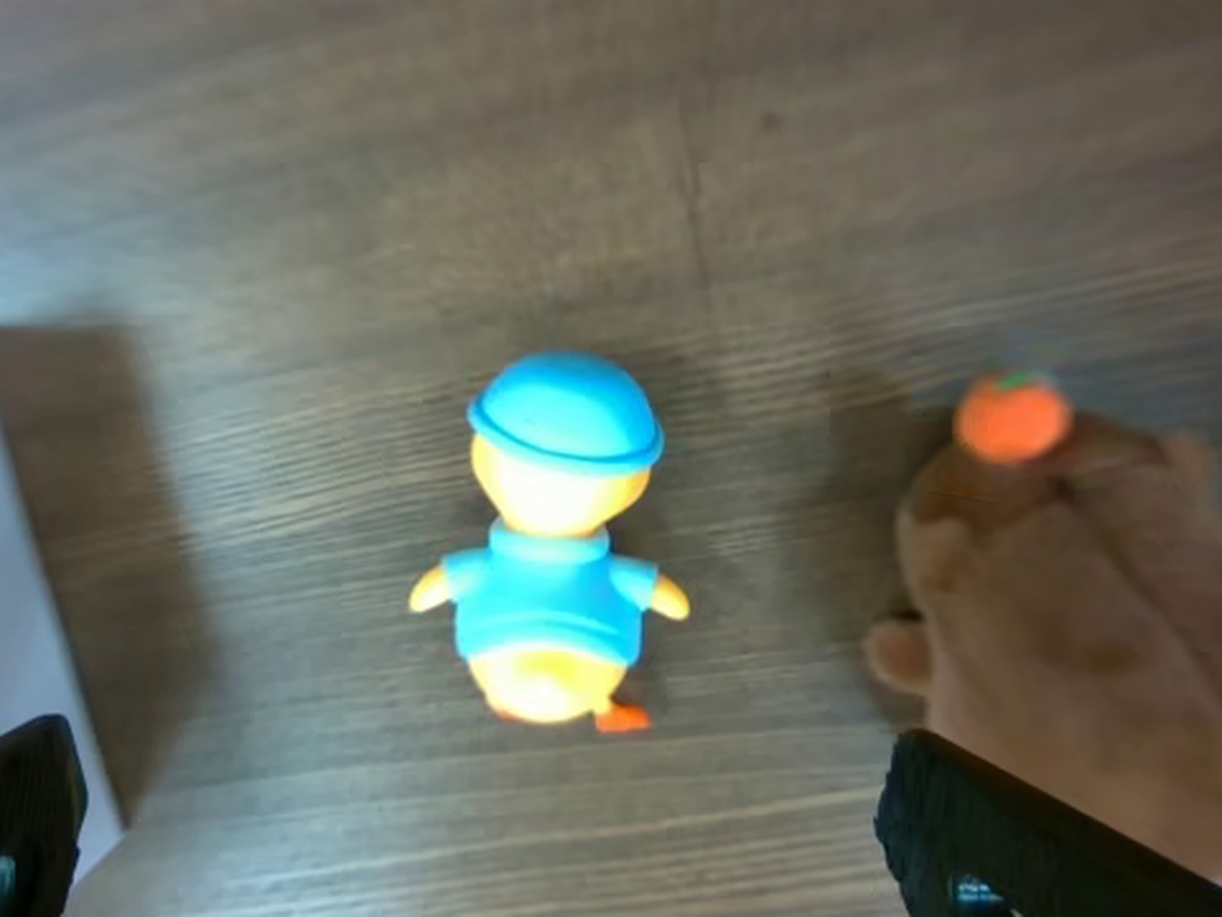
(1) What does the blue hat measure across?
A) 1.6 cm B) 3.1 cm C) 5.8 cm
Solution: B
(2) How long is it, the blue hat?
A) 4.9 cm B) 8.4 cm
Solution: A
